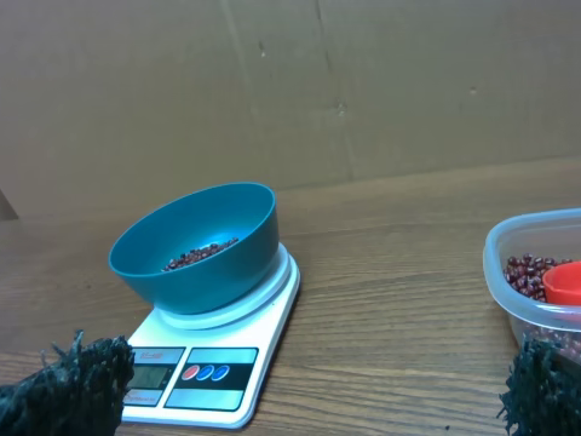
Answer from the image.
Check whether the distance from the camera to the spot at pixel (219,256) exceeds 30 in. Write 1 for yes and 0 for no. 0
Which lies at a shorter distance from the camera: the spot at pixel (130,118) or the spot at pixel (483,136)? spot at pixel (483,136)
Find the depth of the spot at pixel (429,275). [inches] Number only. 15.2
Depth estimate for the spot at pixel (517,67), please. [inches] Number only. 19.2
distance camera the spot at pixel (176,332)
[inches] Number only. 15.1
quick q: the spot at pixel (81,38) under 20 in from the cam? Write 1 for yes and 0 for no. 0
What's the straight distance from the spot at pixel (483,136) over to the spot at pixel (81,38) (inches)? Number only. 26.0
